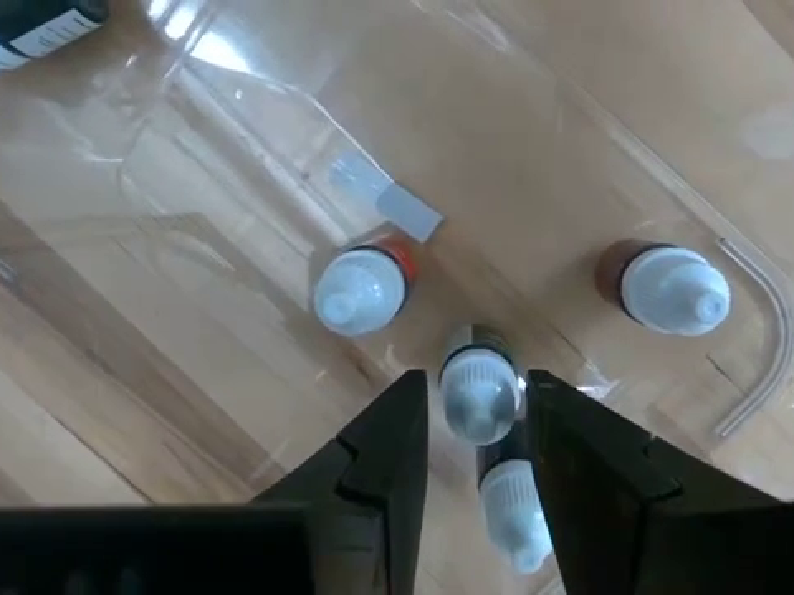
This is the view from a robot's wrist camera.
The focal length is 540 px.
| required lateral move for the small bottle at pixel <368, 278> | Left |
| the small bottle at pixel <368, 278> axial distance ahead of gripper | 0.6 centimeters |
